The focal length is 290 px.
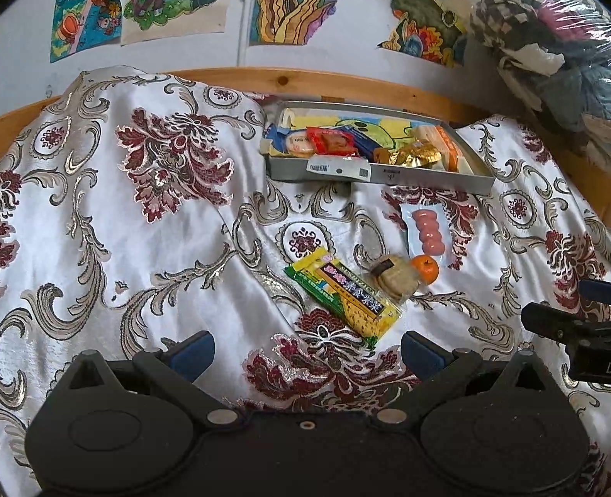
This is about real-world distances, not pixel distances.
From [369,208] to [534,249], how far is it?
26.5 centimetres

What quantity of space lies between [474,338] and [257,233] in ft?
0.787

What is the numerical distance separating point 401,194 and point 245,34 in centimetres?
48.7

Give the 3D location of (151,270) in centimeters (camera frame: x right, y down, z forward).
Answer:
(-13.9, 1.8, 23.5)

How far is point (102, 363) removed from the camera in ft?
0.243

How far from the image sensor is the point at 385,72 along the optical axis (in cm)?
56.9

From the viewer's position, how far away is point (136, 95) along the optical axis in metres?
0.303

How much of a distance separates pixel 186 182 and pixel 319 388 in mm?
247

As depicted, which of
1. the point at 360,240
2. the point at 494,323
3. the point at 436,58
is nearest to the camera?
the point at 494,323

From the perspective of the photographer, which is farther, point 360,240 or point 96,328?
point 360,240

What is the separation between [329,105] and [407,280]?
42.6 centimetres

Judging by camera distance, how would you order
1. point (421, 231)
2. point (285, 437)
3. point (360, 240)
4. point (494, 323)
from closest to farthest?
point (285, 437) < point (494, 323) < point (360, 240) < point (421, 231)

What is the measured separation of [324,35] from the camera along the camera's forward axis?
514mm

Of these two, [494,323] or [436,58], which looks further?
[436,58]

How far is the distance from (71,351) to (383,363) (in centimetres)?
24.4

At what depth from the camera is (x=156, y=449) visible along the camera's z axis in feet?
0.134

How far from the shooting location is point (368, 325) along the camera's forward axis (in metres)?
0.239

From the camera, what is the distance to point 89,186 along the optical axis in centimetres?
23.8

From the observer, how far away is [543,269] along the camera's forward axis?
297 millimetres

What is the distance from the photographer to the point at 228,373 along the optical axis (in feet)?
0.604

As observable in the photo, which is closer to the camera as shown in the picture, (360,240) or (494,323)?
(494,323)

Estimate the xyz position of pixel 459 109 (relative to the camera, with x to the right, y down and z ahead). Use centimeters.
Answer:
(36.2, -33.6, 55.9)

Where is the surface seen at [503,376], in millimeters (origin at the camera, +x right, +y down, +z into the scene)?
(61, 38, 66)
